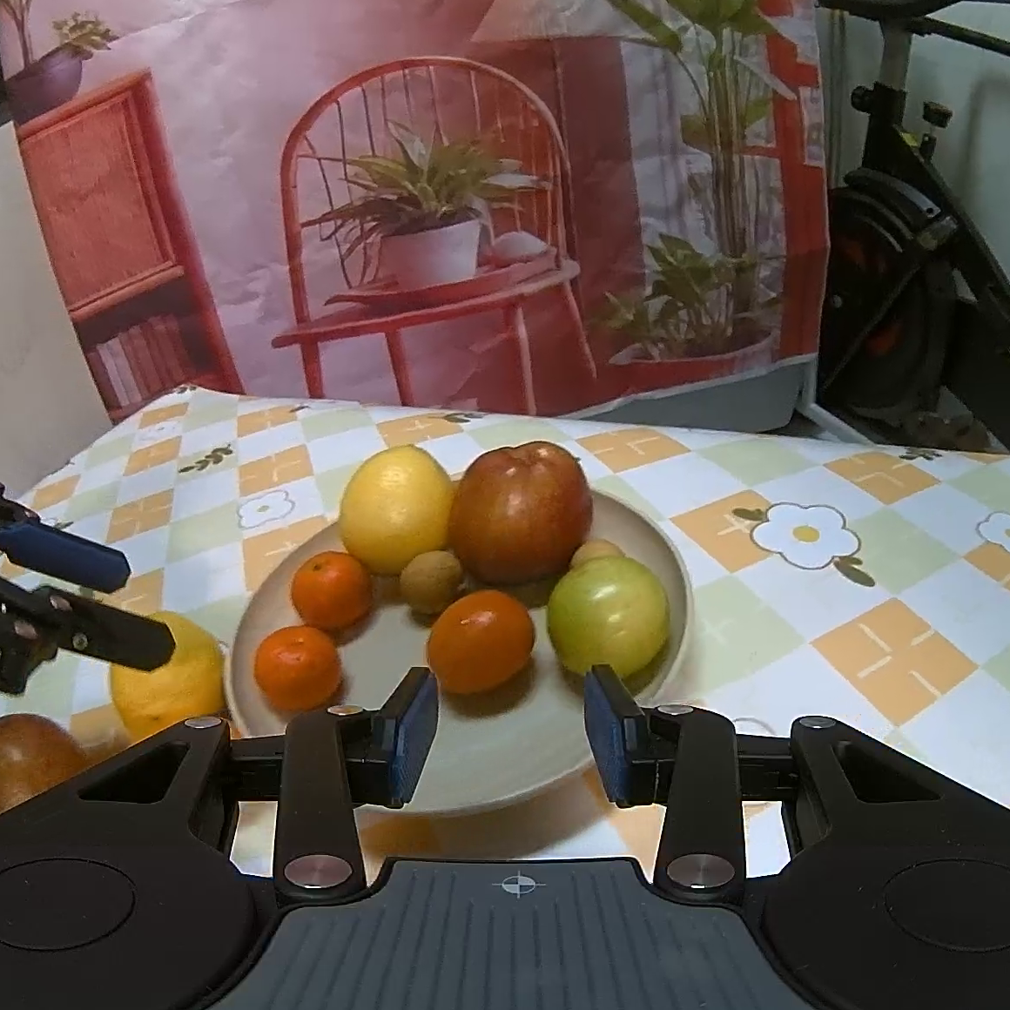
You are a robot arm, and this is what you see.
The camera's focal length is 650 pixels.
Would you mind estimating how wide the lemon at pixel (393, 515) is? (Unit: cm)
5.8 centimeters.

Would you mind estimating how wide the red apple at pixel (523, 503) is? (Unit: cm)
6.4 centimeters.

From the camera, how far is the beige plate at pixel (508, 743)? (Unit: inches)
9.1 inches.

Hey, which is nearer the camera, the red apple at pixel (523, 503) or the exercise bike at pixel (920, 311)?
The red apple.

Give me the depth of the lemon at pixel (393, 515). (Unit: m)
0.293 meters.

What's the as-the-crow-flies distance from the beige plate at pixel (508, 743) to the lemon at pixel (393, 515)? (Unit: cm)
11.8 centimeters.

